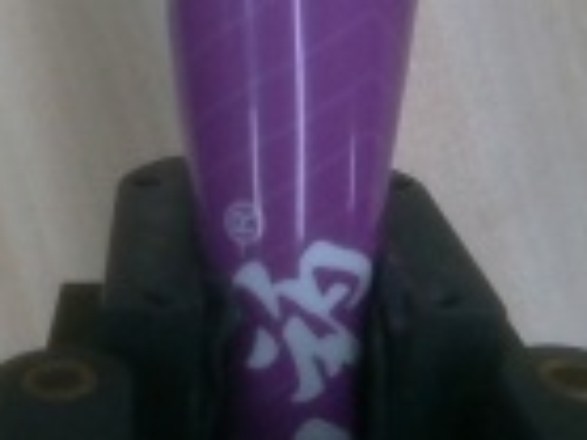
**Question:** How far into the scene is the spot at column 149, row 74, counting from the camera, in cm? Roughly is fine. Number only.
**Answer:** 15

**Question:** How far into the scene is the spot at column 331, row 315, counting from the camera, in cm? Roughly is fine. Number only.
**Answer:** 8

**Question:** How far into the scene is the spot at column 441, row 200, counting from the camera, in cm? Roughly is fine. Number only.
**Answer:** 16

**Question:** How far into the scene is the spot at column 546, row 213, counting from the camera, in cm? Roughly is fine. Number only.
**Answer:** 17

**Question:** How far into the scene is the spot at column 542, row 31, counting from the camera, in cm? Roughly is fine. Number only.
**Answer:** 16

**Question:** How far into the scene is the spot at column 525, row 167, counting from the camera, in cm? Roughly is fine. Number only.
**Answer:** 16

